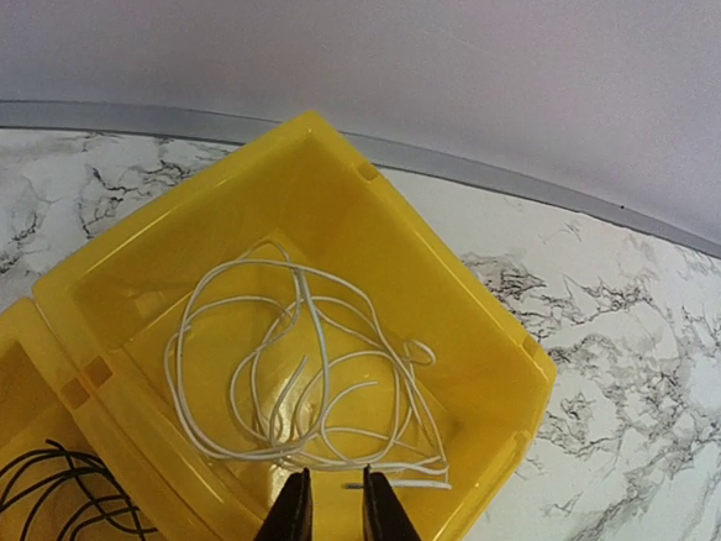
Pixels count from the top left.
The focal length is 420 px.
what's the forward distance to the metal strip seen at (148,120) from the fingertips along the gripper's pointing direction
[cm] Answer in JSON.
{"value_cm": 18}
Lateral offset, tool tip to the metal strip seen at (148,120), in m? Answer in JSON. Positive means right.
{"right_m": -0.12}
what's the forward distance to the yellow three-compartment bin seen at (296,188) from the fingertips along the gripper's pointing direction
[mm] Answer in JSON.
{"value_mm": 111}
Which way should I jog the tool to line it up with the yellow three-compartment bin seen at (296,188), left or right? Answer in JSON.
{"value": "left"}
